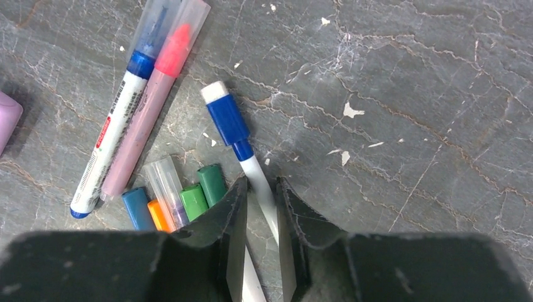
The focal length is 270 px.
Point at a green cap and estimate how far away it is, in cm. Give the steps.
Pixel: (191, 195)
Edge pixels: (183, 206), (205, 197)
Span in the image = √((205 - 183)² + (206 - 197)²) = 24 px
Actual span ≈ 1.3 cm
Distance = focal length · actual span / span in the image = 270 · 1.3 / 24 = 14.6 cm
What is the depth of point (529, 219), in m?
0.149
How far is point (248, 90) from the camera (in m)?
0.142
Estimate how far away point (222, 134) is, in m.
0.137
